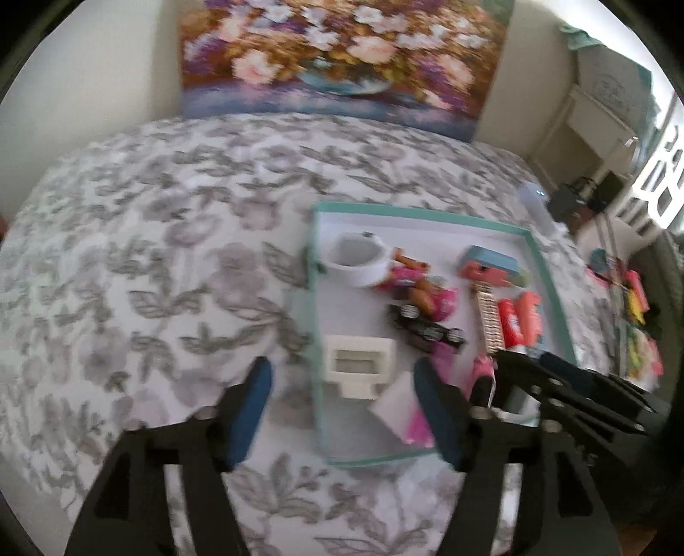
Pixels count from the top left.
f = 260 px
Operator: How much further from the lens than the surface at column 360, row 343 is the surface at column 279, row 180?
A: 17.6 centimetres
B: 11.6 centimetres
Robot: B
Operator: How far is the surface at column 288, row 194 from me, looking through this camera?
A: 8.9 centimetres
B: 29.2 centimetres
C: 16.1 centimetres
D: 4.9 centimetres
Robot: B
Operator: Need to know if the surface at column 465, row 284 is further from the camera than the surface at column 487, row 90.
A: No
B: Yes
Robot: A
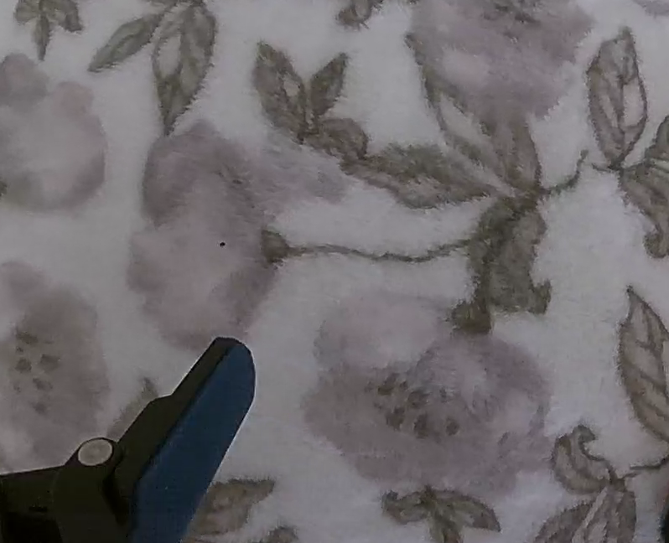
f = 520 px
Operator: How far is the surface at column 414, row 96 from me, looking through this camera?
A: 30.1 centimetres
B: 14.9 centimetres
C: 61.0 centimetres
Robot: B
